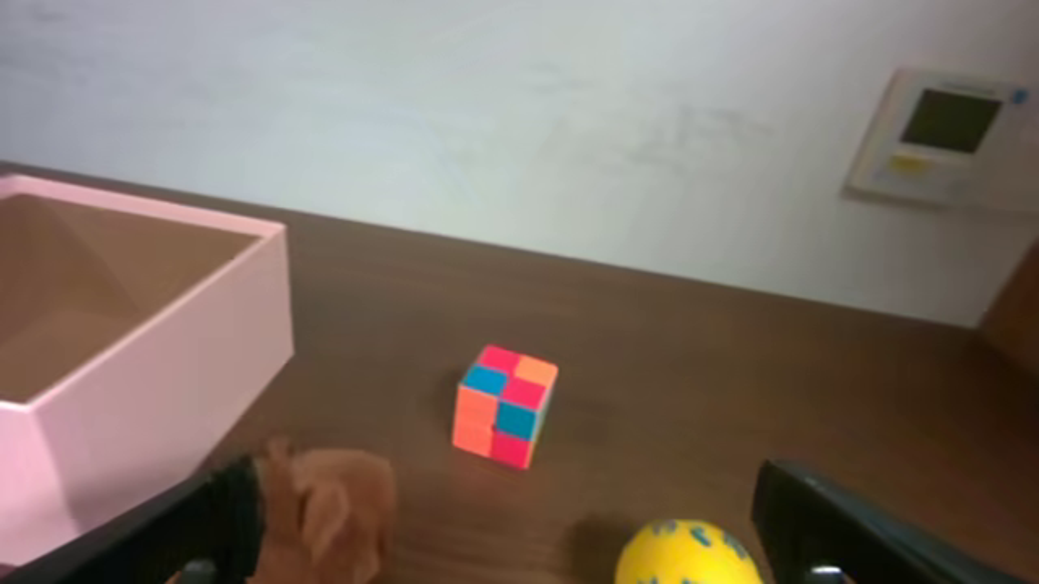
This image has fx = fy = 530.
camera proximity the ball vs the cube seen at (x=507, y=383):
The ball.
the cube seen at (x=507, y=383) width, estimated:
5.2 cm.
